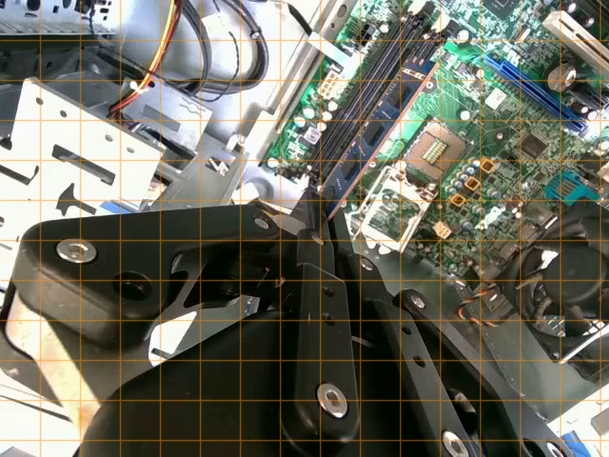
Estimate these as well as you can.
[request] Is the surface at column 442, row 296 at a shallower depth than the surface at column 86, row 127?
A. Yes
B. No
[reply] B. No
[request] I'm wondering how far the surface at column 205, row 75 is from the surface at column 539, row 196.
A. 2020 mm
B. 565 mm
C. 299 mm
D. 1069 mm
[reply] C. 299 mm
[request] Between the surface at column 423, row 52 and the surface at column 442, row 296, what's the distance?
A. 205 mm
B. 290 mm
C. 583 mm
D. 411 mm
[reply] A. 205 mm
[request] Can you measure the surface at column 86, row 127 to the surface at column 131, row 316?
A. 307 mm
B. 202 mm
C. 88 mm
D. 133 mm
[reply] D. 133 mm
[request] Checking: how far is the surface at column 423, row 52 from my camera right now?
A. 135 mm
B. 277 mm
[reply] B. 277 mm
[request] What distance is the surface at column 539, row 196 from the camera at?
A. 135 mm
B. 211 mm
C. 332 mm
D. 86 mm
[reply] C. 332 mm
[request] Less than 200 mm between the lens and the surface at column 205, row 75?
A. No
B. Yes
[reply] A. No
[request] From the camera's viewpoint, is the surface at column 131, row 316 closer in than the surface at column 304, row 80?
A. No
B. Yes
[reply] B. Yes
